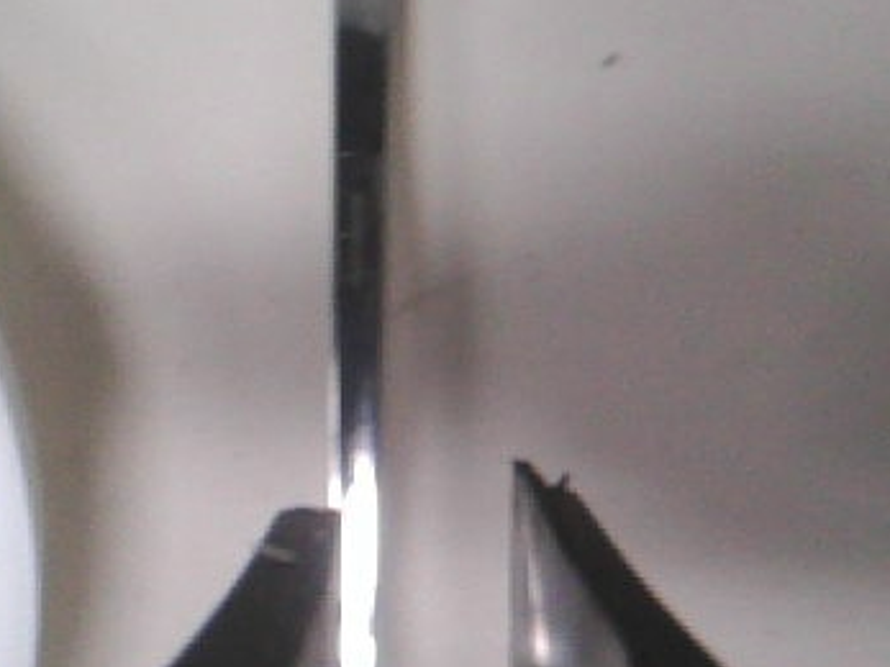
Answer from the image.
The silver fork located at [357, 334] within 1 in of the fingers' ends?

no

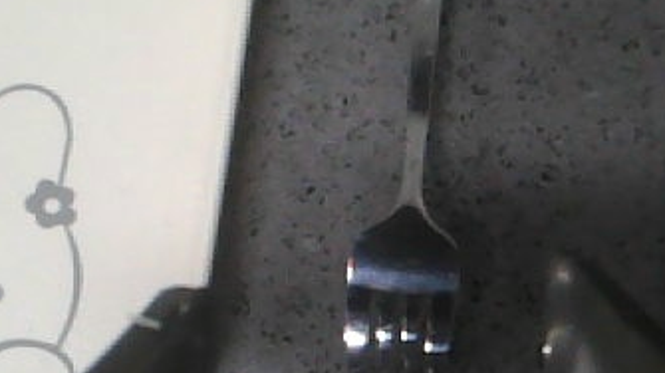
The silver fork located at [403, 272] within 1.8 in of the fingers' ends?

no

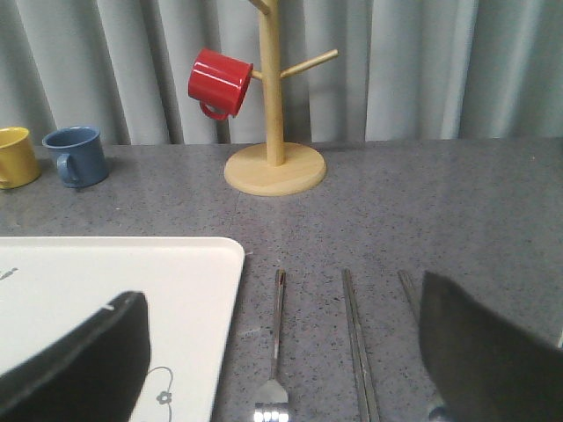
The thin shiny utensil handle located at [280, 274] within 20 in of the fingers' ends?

yes

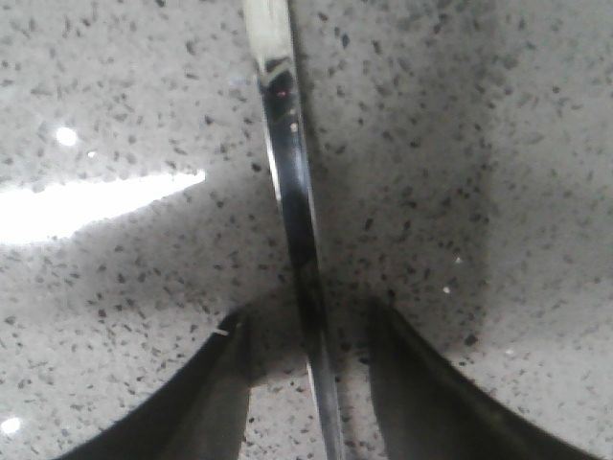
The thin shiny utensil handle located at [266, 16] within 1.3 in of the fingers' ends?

no

